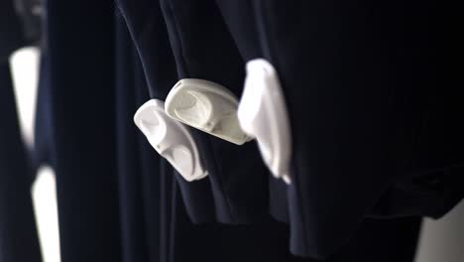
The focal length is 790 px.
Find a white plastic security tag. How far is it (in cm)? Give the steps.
Pixel: (267, 116)
Opposite edges: (253, 60), (287, 183)
Size in pixels = √((287 - 253)² + (183 - 60)²) = 128 px
Real size ≈ 6.5 cm
Depth = focal length × real size / size in pixels = 790 × 6.5 / 128 = 40.1 cm
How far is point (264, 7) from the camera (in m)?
0.392
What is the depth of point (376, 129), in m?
0.435
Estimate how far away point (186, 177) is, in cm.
49.3
